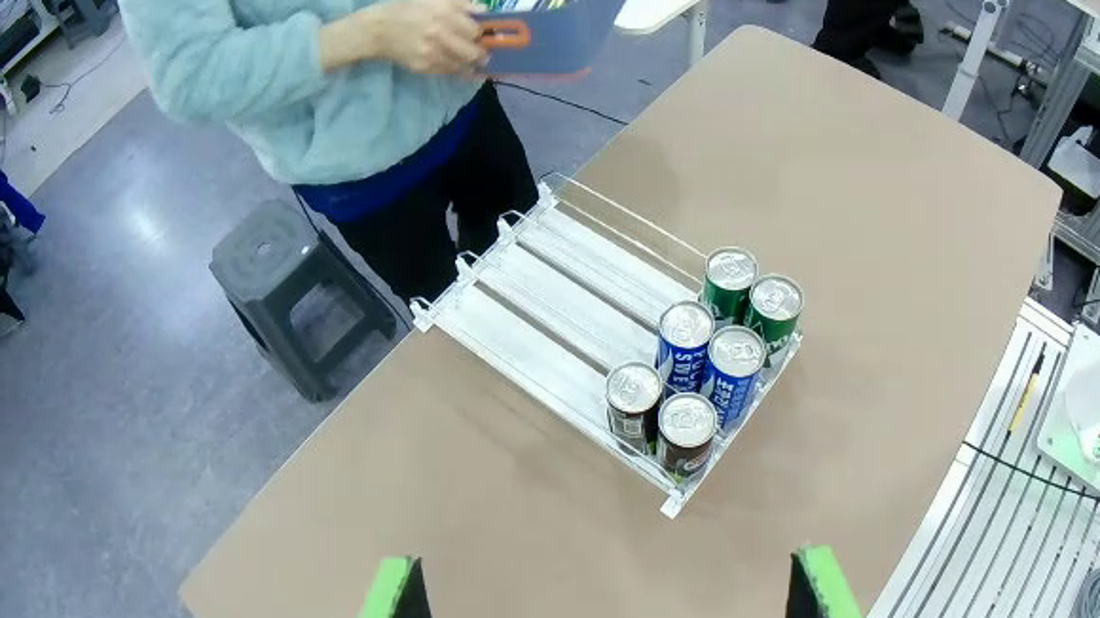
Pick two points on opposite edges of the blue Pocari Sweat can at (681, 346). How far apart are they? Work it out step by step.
Actual size ~ 4.3 cm
Edges: (659, 345), (707, 348)
Apparent size = sqrt((707 - 659)**2 + (348 - 345)**2) = 48 px
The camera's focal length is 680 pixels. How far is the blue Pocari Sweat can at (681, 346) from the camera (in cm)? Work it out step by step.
Distance = focal length * actual size / apparent size = 680 * 4.3 / 48 = 60.9 cm
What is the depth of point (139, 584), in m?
1.49
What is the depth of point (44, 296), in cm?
198.8
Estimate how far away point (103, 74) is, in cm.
267.5
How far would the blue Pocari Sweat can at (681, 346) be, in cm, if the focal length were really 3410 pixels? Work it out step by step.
Distance = focal length * actual size / apparent size = 3410 * 4.3 / 48 = 305.5 cm
